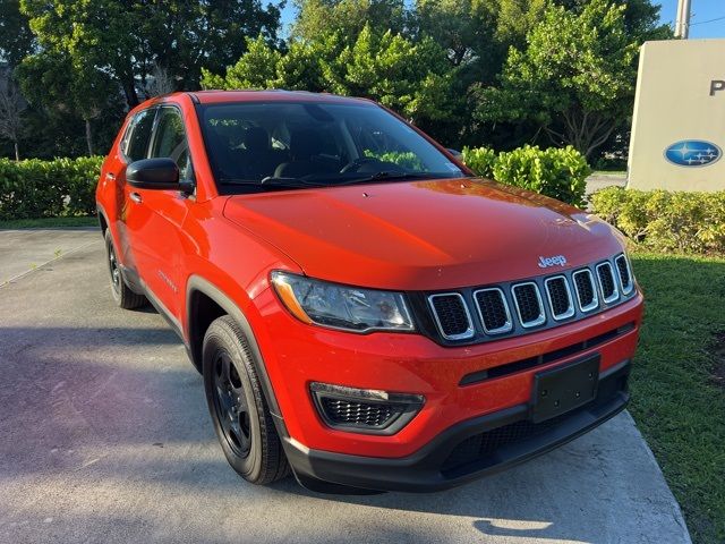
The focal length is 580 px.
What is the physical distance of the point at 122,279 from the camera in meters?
4.89

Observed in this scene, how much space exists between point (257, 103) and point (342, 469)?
234cm

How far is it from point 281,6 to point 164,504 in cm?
3342

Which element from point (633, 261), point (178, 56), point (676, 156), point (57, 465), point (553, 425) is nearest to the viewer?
point (553, 425)

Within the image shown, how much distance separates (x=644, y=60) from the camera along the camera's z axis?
8078 mm

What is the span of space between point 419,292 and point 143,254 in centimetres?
245

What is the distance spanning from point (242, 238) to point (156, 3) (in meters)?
30.5

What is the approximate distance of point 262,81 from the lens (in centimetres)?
2388

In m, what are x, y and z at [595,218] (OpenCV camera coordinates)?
(1.16, -0.27, 2.89)

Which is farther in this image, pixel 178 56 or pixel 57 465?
pixel 178 56

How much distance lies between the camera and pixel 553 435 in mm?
2291

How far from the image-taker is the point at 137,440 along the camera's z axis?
3135 mm

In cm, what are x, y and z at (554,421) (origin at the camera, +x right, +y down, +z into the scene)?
(78, 60, 234)

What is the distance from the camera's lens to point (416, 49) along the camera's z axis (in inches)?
947

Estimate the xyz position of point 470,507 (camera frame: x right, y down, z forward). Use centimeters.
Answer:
(48, 104, 256)

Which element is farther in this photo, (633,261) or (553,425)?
(633,261)

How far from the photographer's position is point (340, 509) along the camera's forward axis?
2561 mm

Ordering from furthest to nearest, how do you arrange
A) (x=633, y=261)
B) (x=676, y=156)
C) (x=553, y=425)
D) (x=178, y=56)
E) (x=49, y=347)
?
1. (x=178, y=56)
2. (x=676, y=156)
3. (x=633, y=261)
4. (x=49, y=347)
5. (x=553, y=425)

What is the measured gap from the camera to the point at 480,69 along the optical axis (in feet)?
94.9

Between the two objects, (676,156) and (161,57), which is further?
(161,57)

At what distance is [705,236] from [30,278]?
7.62 meters

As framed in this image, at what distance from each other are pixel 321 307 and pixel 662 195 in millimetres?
6111

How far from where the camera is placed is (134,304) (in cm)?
515
